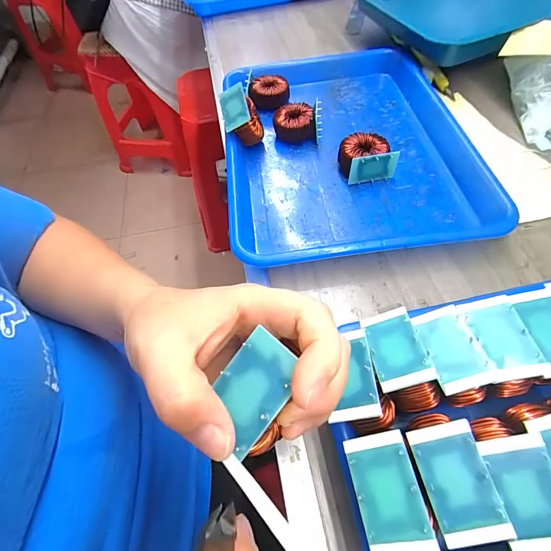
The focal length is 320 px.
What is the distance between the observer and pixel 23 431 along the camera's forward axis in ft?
0.539

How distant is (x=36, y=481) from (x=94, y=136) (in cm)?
182.4

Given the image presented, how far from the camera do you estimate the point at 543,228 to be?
298mm

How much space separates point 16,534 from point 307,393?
0.547 feet

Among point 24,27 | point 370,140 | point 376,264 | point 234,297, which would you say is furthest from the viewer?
point 24,27

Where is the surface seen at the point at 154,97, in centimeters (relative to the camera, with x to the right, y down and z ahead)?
(-45.4, -66.8, 122.1)

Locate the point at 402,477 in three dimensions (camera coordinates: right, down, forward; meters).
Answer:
(0.061, 0.097, 0.156)

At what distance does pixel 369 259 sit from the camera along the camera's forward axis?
0.294 metres

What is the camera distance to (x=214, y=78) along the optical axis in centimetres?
54.8

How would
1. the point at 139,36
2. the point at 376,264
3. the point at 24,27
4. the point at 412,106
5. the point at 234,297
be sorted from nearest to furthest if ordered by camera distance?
the point at 234,297, the point at 376,264, the point at 412,106, the point at 139,36, the point at 24,27

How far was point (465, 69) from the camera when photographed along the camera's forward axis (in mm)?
413

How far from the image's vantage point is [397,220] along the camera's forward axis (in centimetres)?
31.2

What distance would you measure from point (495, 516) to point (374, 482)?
0.054 metres

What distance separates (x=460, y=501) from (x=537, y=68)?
42.8 centimetres

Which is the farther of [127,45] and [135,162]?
[135,162]

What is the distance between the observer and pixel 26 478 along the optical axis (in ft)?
0.543

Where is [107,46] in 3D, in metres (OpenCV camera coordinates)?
(-0.559, -0.763, 1.080)

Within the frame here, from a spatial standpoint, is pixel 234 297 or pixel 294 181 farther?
pixel 294 181

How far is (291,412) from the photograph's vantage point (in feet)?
0.451

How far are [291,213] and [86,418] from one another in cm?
24.1

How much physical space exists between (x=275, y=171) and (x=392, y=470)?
11.87 inches

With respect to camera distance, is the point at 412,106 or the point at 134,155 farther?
the point at 134,155

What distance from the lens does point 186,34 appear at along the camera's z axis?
1044 mm
